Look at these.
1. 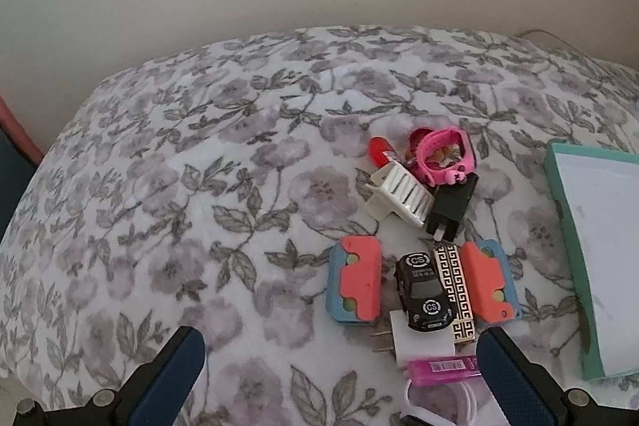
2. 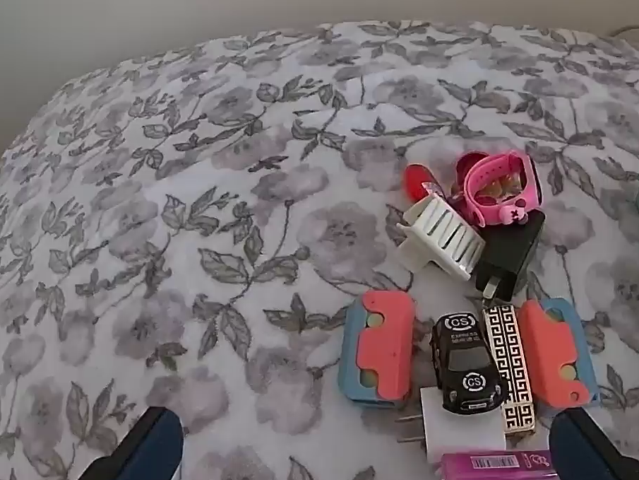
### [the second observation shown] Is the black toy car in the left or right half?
Right

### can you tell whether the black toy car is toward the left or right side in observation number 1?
Right

